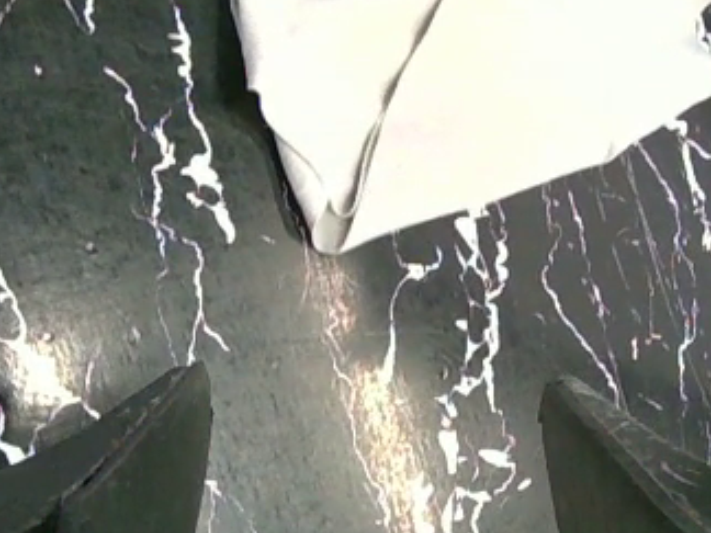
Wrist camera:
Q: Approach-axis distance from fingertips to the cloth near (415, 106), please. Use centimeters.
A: 14.9
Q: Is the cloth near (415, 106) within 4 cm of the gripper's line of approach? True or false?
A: False.
